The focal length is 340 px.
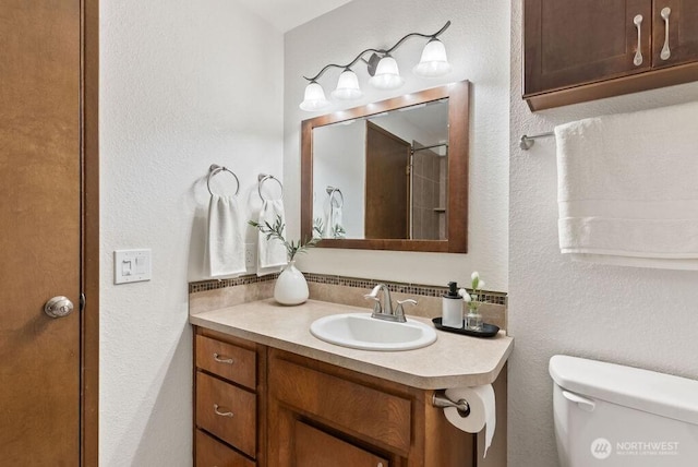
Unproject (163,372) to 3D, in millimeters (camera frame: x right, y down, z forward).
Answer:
(-772, 578, 1428)

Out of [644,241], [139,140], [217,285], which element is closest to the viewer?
[644,241]

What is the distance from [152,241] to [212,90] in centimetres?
75

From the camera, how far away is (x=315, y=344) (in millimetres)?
1131

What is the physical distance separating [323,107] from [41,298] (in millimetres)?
1381

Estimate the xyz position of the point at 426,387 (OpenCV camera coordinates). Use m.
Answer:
(0.20, 0.40, 0.88)

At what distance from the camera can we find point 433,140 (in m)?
1.48

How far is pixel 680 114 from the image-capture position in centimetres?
87

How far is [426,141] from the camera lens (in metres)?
1.50

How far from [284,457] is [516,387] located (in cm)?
84

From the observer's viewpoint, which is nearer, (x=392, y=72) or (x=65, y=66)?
(x=65, y=66)

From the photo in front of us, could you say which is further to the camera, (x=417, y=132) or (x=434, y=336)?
(x=417, y=132)

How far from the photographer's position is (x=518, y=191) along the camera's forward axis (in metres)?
1.18

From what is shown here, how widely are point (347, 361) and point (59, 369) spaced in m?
0.94

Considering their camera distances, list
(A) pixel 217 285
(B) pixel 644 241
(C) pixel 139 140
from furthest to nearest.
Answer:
(A) pixel 217 285
(C) pixel 139 140
(B) pixel 644 241

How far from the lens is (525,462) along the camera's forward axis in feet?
3.73

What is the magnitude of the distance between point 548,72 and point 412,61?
0.71 m

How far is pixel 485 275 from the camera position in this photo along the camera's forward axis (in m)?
1.35

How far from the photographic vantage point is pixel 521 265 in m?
1.17

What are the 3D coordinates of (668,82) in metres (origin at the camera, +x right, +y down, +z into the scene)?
(0.86, -0.41, 0.93)

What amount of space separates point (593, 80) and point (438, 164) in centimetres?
63

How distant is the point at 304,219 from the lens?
1.90 m
